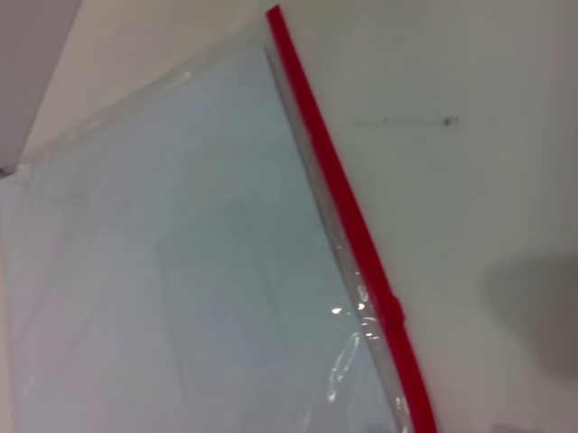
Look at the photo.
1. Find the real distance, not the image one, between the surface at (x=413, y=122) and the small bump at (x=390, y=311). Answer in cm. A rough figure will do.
Straight line: 10 centimeters.
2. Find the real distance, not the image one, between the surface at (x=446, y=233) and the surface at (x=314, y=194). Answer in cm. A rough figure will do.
Straight line: 7 centimeters.
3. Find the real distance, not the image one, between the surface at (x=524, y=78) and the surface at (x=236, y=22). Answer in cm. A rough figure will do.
Straight line: 18 centimeters.
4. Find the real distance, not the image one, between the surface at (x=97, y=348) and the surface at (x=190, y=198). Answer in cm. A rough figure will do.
Straight line: 10 centimeters.
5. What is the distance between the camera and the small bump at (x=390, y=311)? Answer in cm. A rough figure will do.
The camera is 25 centimeters from the small bump at (x=390, y=311).
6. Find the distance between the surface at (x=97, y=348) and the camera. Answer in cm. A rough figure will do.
About 31 centimeters.
